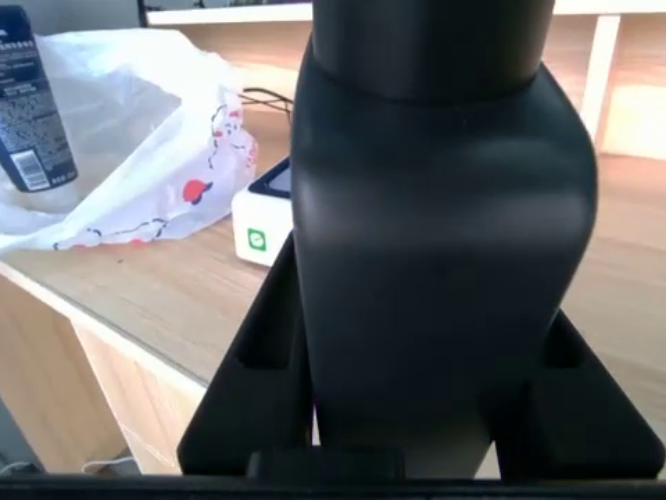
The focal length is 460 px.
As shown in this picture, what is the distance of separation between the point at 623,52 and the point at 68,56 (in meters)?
0.609

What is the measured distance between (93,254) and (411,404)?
0.426m

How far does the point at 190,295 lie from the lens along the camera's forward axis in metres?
0.361

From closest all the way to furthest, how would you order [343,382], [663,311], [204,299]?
[343,382], [663,311], [204,299]

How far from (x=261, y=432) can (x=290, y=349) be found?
0.019 m

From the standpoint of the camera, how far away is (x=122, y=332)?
33.2cm

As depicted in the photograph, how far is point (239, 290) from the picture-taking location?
1.168 feet

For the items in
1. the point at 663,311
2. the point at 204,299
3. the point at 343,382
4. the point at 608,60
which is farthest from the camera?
the point at 608,60

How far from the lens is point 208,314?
1.102ft

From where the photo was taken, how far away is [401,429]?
84 mm

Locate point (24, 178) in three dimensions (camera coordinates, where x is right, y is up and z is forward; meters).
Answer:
(-0.327, 0.076, 0.503)

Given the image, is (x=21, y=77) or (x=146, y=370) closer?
(x=146, y=370)

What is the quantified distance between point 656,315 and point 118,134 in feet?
1.995

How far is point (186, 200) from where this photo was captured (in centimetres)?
43.1

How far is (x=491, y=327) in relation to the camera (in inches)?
2.46

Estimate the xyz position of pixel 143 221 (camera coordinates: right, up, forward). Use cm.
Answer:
(-16.6, 2.5, 41.1)

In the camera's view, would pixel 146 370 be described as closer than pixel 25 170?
Yes

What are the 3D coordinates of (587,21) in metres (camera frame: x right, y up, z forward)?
(0.275, 0.247, 0.469)

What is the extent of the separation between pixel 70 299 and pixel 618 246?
44.5cm

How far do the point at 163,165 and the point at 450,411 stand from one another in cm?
38.2

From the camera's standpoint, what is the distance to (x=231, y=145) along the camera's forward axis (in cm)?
45.7

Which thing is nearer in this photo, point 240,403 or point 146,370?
point 240,403

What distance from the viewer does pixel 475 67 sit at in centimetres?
5.0
